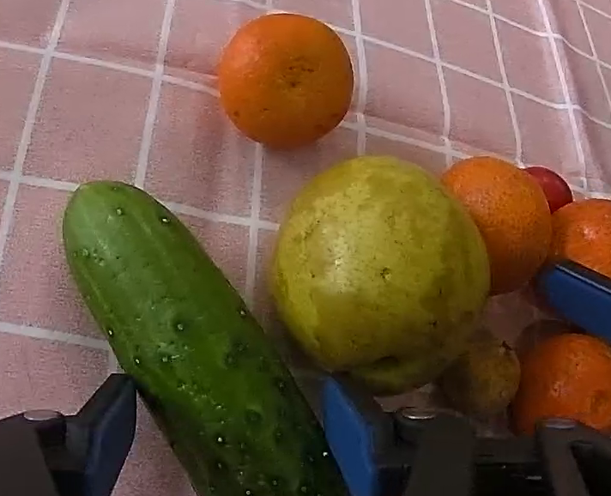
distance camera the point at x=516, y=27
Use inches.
About 11.9 inches
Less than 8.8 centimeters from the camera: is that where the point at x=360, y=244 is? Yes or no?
No
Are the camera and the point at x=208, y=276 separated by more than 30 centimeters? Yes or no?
No
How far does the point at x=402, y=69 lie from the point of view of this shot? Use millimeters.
About 255 millimeters
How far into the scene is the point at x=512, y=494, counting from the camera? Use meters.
About 0.092 meters
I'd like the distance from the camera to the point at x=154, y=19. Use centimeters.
About 21.8 centimeters
